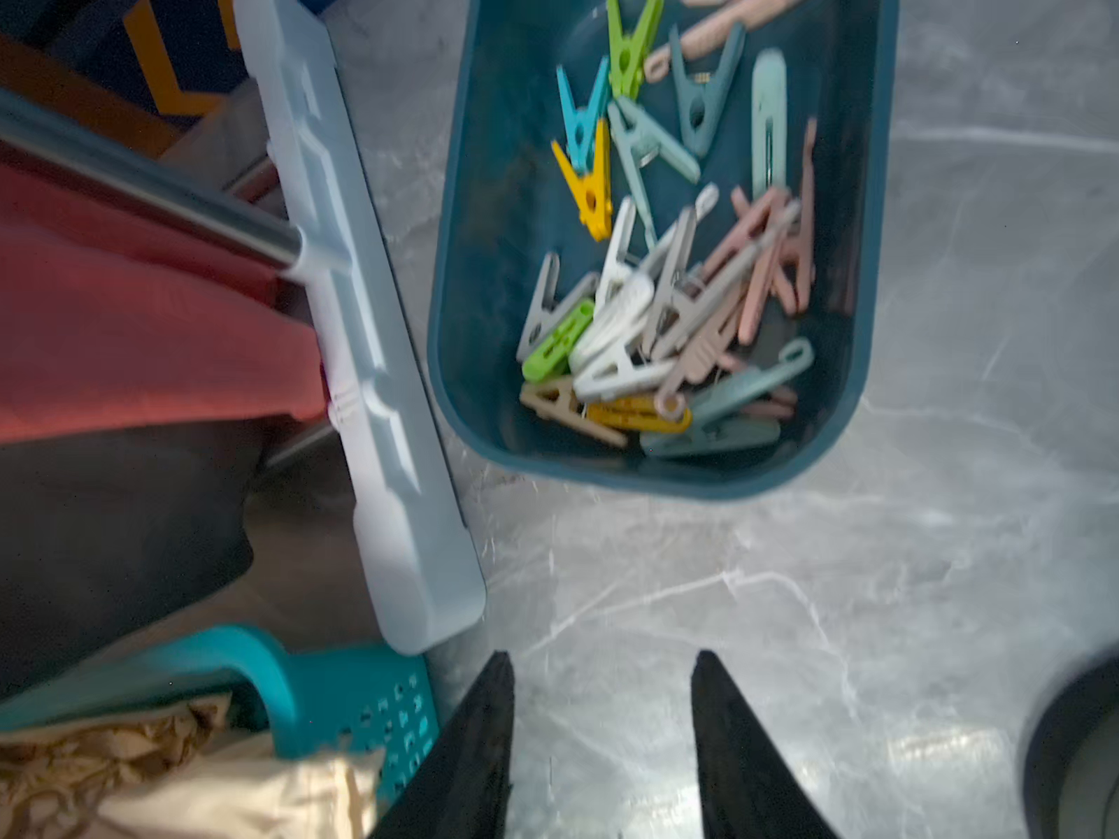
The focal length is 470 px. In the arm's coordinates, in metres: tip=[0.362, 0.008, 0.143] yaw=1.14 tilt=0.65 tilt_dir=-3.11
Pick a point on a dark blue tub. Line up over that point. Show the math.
Dark blue tub: pixel (511, 217)
Going straight down, the gripper lands at: (697, 557)
Offset right in the picture ≈ -0.085 m
Offset up in the picture ≈ 0.154 m
Picture right, in the arm's axes = (cos(yaw), sin(yaw)) = (cos(1.14), sin(1.14)) = (0.418, 0.909)
Picture up, in the arm's axes = (-sin(yaw), cos(yaw)) = (-0.909, 0.418)
Move = offset right × picture right + offset up × picture up = -0.085 × (0.418, 0.909) + 0.154 × (-0.909, 0.418) = (-0.176, -0.013) m
Target = tip + move = (0.362, 0.008) + (-0.176, -0.013) = (0.186, -0.005) m
Length of the move = √((-0.176)² + (-0.013)²) = 0.176 m
Lined up already (within 0.02 m)? 0.176 ≥ 0.02, so no
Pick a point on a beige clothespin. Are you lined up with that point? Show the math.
Beige clothespin: pixel (548, 397)
Going straight down, the gripper lands at: (697, 557)
Offset right in the picture ≈ -0.070 m
Offset up in the picture ≈ 0.070 m
Picture right, in the arm's axes = (cos(yaw), sin(yaw)) = (cos(1.14), sin(1.14)) = (0.418, 0.909)
Picture up, in the arm's axes = (-sin(yaw), cos(yaw)) = (-0.909, 0.418)
Move = offset right × picture right + offset up × picture up = -0.070 × (0.418, 0.909) + 0.070 × (-0.909, 0.418) = (-0.093, -0.034) m
Target = tip + move = (0.362, 0.008) + (-0.093, -0.034) = (0.269, -0.026) m
Length of the move = √((-0.093)² + (-0.034)²) = 0.099 m
Lined up (within 0.02 m)? 0.099 ≥ 0.02, so no
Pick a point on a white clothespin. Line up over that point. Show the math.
White clothespin: pixel (548, 312)
Going straight down, the gripper lands at: (697, 557)
Offset right in the picture ≈ -0.071 m
Offset up in the picture ≈ 0.111 m
Picture right, in the arm's axes = (cos(yaw), sin(yaw)) = (cos(1.14), sin(1.14)) = (0.418, 0.909)
Picture up, in the arm's axes = (-sin(yaw), cos(yaw)) = (-0.909, 0.418)
Move = offset right × picture right + offset up × picture up = -0.071 × (0.418, 0.909) + 0.111 × (-0.909, 0.418) = (-0.131, -0.018) m
Target = tip + move = (0.362, 0.008) + (-0.131, -0.018) = (0.231, -0.010) m
Length of the move = √((-0.131)² + (-0.018)²) = 0.132 m
Lined up already (within 0.02 m)? 0.132 ≥ 0.02, so no
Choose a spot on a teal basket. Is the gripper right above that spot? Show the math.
Teal basket: pixel (347, 700)
Going straight down, the gripper lands at: (697, 557)
Offset right in the picture ≈ -0.133 m
Offset up in the picture ≈ -0.051 m
Picture right, in the arm's axes = (cos(yaw), sin(yaw)) = (cos(1.14), sin(1.14)) = (0.418, 0.909)
Picture up, in the arm's axes = (-sin(yaw), cos(yaw)) = (-0.909, 0.418)
Move = offset right × picture right + offset up × picture up = -0.133 × (0.418, 0.909) + (-0.051) × (-0.909, 0.418) = (-0.009, -0.142) m
Target = tip + move = (0.362, 0.008) + (-0.009, -0.142) = (0.353, -0.134) m
Length of the move = √((-0.009)² + (-0.142)²) = 0.142 m
Lined up (within 0.02 m)? 0.142 ≥ 0.02, so no
